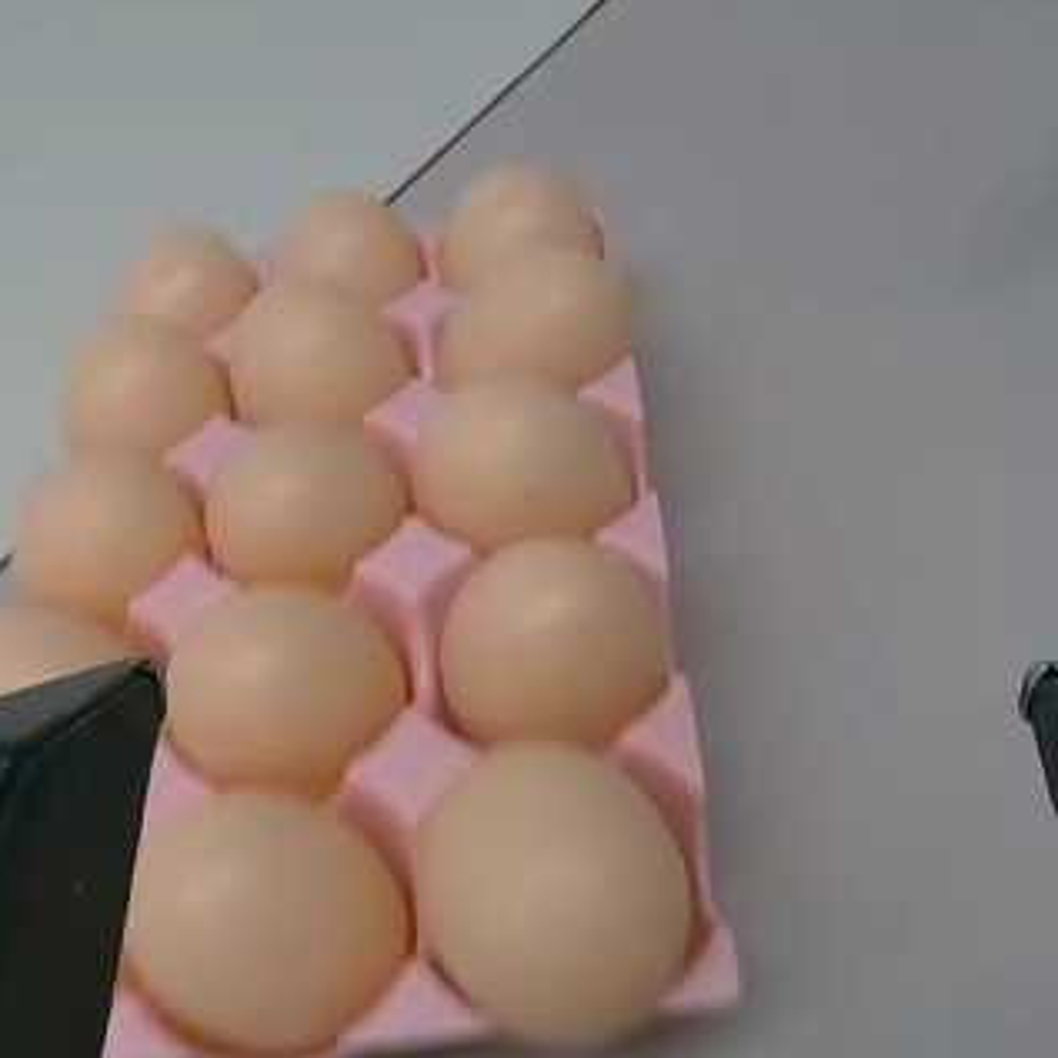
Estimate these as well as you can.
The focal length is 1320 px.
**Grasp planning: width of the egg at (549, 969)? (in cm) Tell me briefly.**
Just about 4.4 cm.

